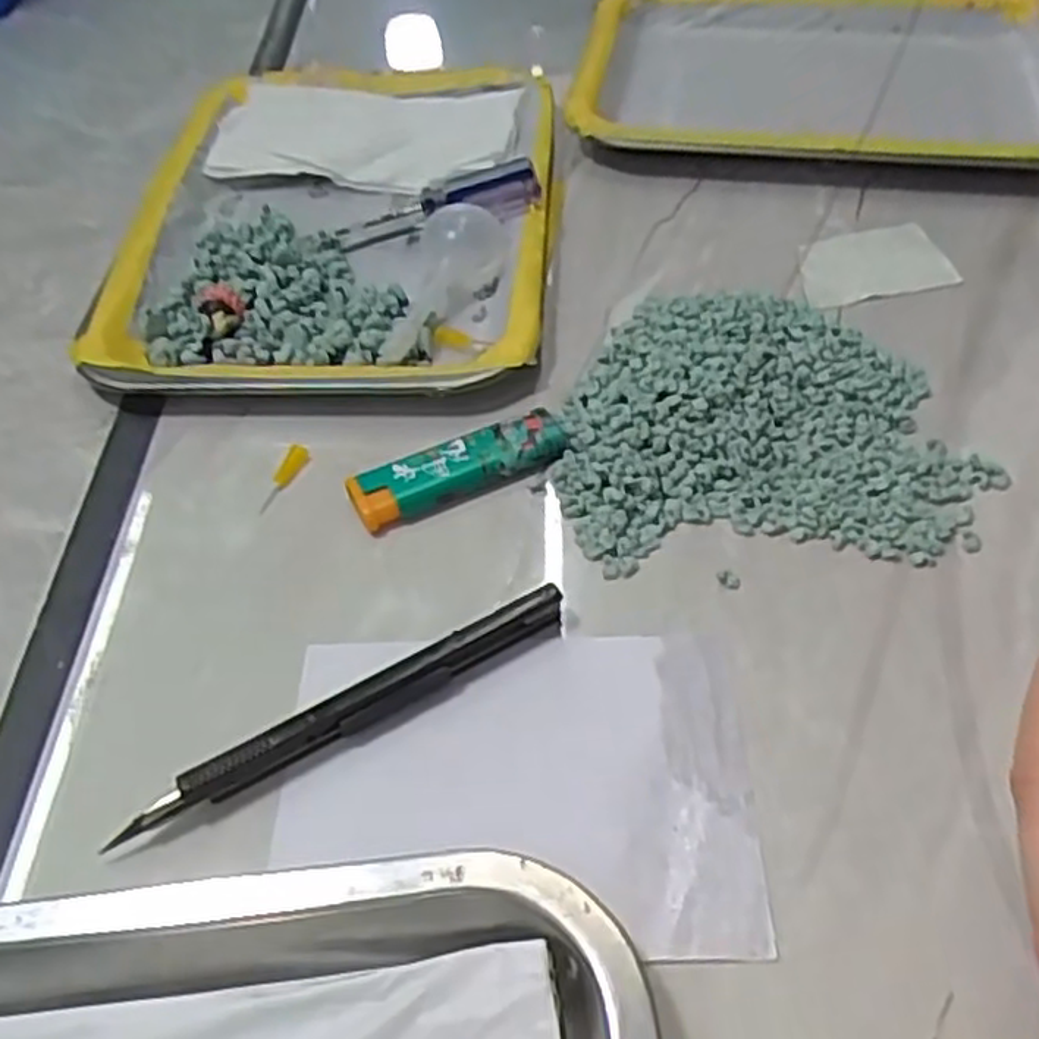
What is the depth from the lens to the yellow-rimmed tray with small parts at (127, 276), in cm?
45.9
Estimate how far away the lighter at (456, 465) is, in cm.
35.9
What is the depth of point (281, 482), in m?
0.36
